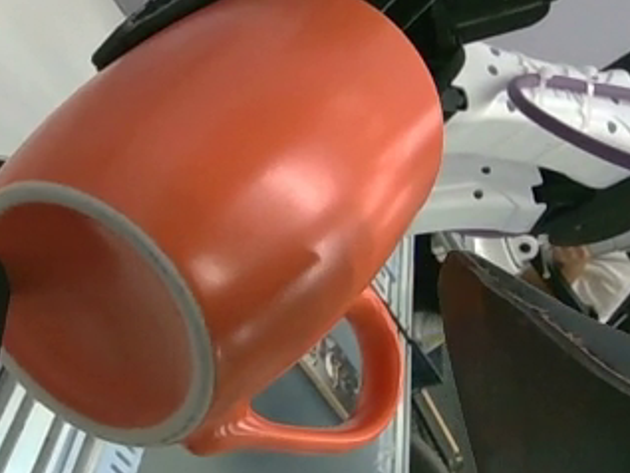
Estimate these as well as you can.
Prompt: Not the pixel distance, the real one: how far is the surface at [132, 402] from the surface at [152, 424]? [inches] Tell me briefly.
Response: The estimated distance from the surface at [152, 424] to the surface at [132, 402] is 0.2 in.

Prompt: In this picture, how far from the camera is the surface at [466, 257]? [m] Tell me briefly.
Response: The z-distance from the camera to the surface at [466, 257] is 0.142 m.

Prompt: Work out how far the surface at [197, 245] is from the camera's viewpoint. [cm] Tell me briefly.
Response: The depth of the surface at [197, 245] is 12.6 cm.

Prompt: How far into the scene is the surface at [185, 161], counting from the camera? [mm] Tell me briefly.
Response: The surface at [185, 161] lies at roughly 132 mm from the camera.

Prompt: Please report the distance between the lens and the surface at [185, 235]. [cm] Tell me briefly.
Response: The z-distance from the camera to the surface at [185, 235] is 12.6 cm.

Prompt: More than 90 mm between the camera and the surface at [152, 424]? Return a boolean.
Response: True

